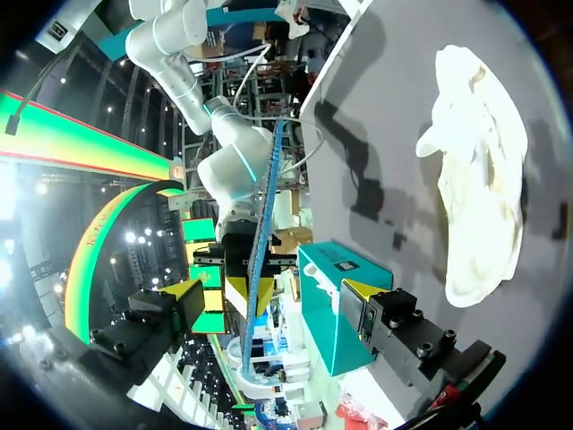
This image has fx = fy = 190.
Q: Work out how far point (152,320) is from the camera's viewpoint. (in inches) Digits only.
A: 2.2
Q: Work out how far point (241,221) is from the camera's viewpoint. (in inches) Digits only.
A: 12.0
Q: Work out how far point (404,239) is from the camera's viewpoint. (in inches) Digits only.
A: 12.4
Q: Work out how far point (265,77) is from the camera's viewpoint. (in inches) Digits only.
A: 87.3
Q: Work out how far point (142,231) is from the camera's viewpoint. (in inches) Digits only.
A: 202.1
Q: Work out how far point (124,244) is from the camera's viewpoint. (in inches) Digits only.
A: 167.5
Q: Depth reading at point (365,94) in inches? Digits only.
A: 13.8
